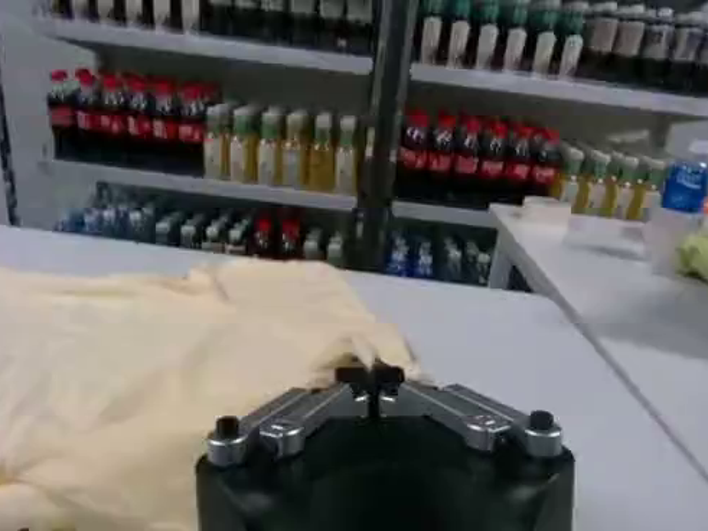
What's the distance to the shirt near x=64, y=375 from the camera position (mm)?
335
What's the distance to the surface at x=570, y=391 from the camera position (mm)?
395
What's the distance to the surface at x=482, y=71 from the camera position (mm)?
1249
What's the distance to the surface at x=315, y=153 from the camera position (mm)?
1324
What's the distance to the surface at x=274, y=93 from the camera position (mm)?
1567
